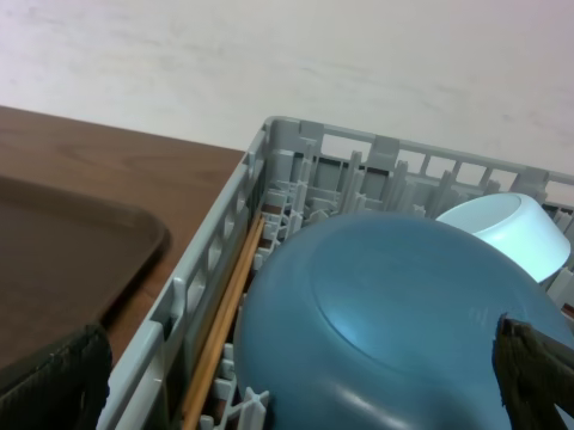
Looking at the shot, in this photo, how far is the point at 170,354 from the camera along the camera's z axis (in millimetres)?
204

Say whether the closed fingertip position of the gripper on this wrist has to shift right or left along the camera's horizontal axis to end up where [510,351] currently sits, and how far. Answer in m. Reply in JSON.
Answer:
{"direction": "right", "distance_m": 0.051}

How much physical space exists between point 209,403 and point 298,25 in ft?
1.551

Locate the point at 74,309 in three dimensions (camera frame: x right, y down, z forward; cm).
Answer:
(-16.3, 7.3, 30.0)

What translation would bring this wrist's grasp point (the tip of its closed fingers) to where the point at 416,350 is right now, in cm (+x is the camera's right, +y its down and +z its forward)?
(5.8, 2.7, 8.1)

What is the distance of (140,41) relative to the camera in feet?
1.818

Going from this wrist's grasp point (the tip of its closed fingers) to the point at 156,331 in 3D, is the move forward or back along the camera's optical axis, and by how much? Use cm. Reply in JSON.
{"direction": "forward", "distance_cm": 8.4}

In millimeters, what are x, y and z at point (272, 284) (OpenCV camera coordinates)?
(-8, 39, 217)

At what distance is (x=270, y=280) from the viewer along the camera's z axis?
220 mm

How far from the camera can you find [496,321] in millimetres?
195

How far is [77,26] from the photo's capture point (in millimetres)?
554

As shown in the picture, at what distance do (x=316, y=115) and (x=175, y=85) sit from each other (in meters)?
0.216

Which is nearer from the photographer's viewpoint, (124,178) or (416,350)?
(416,350)

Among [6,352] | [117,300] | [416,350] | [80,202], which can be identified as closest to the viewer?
[416,350]

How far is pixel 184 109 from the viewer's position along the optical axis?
1.958 feet

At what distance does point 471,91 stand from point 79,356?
1.923 feet

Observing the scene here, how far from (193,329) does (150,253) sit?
0.148 m

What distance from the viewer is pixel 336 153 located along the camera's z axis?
496 mm

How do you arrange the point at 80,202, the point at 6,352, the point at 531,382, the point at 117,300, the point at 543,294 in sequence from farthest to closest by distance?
1. the point at 80,202
2. the point at 117,300
3. the point at 6,352
4. the point at 543,294
5. the point at 531,382

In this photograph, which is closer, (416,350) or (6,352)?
(416,350)

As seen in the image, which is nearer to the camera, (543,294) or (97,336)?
(97,336)

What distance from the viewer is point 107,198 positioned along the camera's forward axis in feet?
1.452

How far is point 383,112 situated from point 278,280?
0.423 metres

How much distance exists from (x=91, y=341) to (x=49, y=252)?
1.024 feet

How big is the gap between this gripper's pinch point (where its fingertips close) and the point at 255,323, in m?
0.116

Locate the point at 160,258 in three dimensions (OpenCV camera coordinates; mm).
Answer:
(-120, 42, 371)

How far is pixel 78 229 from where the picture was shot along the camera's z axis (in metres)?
0.383
